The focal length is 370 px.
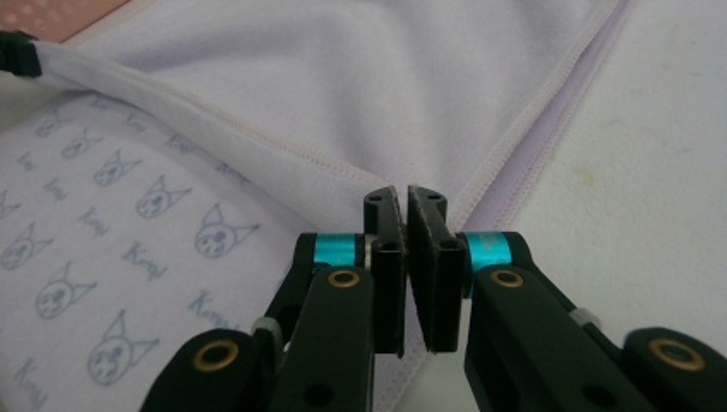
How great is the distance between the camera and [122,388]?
0.141m

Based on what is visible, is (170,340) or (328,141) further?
(328,141)

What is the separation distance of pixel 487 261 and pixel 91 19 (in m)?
0.488

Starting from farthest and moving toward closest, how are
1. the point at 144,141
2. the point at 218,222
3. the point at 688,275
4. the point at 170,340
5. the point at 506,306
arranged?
the point at 144,141 > the point at 218,222 > the point at 170,340 > the point at 688,275 > the point at 506,306

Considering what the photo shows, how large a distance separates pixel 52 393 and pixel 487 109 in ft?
0.727

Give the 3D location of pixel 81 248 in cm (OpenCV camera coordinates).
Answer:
(-14.7, 2.2, 19.3)

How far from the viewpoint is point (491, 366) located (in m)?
0.066

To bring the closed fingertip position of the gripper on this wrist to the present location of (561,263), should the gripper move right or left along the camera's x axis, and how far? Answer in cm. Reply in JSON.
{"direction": "right", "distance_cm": 6.0}

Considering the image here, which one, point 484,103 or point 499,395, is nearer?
point 499,395

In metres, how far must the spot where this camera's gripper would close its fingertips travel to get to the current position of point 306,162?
0.066

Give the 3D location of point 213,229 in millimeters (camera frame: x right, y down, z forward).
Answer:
(-71, 11, 177)

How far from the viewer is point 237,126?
18.8cm

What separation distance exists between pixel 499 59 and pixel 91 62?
26.3cm

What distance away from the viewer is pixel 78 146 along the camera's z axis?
25.3 centimetres

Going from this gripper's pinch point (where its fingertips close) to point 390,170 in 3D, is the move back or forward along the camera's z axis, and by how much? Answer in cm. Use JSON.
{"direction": "forward", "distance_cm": 5.6}

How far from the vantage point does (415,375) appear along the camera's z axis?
98mm

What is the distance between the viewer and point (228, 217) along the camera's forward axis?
18.0 centimetres

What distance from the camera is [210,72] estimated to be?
0.253 meters

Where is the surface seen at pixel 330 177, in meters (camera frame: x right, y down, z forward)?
(-0.014, -0.011, 0.154)

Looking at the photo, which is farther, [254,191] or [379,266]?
[254,191]

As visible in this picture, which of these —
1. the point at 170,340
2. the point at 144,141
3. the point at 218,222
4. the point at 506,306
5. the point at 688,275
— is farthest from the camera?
the point at 144,141

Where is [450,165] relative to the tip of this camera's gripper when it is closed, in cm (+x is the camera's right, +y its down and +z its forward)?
(2.9, -2.4, 5.2)

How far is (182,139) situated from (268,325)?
196mm

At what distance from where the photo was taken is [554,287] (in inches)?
2.88

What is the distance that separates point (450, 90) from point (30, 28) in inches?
16.43

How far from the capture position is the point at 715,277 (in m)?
0.115

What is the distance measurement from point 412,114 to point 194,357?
0.155m
